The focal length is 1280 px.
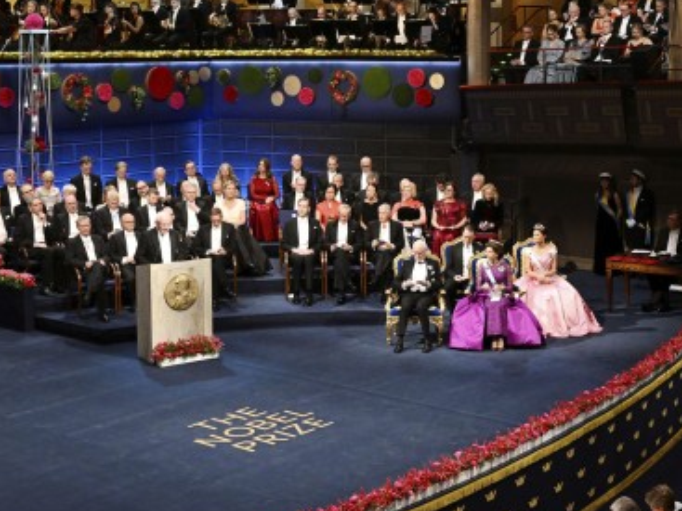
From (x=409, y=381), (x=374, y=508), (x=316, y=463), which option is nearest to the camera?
(x=374, y=508)

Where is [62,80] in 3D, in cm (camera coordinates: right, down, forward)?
(-395, -250, 1829)

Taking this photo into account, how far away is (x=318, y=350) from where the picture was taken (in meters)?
12.9

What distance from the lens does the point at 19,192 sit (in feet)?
51.5

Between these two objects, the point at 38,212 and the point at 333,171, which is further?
the point at 333,171

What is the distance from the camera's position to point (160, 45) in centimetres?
1922

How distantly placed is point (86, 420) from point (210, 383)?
1356mm

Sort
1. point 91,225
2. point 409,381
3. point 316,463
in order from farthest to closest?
point 91,225
point 409,381
point 316,463

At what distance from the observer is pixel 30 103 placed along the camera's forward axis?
17.3 metres

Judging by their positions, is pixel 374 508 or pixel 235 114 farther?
pixel 235 114

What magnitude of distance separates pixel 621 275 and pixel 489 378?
4955mm

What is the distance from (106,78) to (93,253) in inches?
208

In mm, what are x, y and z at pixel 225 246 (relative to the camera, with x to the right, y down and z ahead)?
(-1321, -125, 14958)

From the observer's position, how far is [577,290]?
14276mm

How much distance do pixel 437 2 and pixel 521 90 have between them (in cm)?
231

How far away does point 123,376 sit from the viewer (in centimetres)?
1190

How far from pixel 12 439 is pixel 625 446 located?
4758mm

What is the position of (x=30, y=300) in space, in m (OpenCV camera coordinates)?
(-3.22, 0.44, 13.70)

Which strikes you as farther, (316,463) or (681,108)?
(681,108)

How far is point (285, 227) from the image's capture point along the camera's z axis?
601 inches

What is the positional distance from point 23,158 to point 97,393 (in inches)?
310

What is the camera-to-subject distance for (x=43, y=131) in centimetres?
1810

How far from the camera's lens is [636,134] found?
50.5 feet
